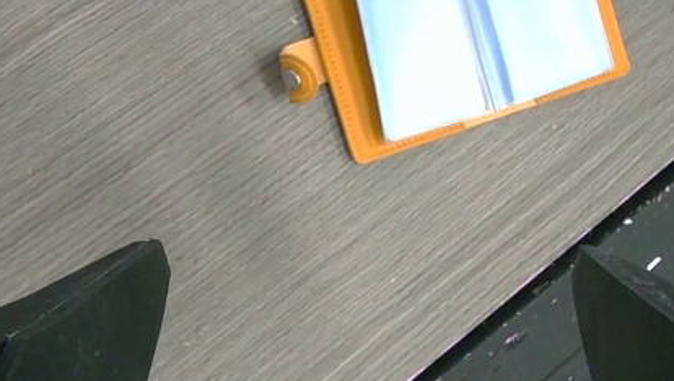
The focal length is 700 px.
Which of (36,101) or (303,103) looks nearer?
(36,101)

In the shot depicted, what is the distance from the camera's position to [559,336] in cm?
36.5

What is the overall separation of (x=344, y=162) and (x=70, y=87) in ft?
0.403

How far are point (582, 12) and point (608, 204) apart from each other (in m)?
0.102

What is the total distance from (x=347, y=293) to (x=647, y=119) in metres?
0.189

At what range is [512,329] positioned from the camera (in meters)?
0.358

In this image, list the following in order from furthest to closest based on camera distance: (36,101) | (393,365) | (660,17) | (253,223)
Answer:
1. (660,17)
2. (393,365)
3. (253,223)
4. (36,101)

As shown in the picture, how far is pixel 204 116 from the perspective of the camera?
12.39 inches

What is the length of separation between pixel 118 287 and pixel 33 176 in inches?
7.73

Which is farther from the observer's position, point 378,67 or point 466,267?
point 466,267

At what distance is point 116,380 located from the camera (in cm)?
12.5

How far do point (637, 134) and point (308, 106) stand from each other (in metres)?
0.182

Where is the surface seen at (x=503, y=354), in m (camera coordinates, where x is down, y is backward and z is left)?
(0.084, -0.358, -0.086)

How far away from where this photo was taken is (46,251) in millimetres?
303

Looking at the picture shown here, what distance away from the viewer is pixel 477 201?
0.350 m

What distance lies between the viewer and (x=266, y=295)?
1.070 ft

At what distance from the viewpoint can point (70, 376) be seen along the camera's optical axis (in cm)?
10.6

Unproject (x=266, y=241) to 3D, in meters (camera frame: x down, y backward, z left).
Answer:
(0.023, -0.325, 0.032)

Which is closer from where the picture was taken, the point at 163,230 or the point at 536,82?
the point at 163,230

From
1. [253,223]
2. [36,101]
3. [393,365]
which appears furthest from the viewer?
[393,365]

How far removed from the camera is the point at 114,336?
12.3 centimetres

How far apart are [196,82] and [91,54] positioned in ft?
0.145

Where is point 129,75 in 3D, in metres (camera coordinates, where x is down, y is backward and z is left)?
(-0.049, -0.306, 0.088)
